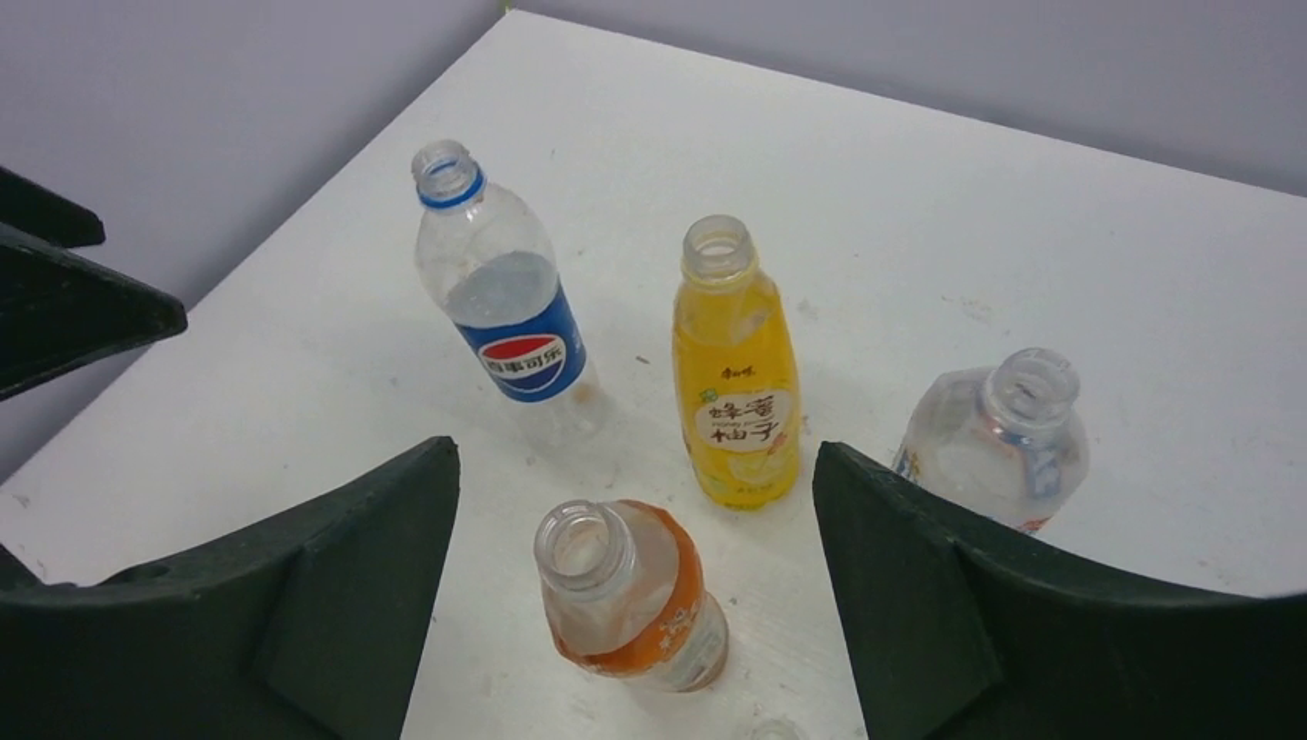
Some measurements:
Input: What depth would a depth sensor at the camera report for the orange bottle at (637, 620)? Roughly is fine.
Output: About 22 cm.
Input: I'd like to know the width of the Pepsi bottle at (487, 270). Roughly is fine.
Output: About 6 cm.
Input: width of the yellow juice bottle at (732, 353)? Roughly is fine.
Output: 6 cm wide.
Input: the depth at the yellow juice bottle at (732, 353)? Roughly is fine.
Output: The depth is 30 cm.
Input: Find the depth of the Pepsi bottle at (487, 270). Roughly is fine.
Output: About 32 cm from the camera.
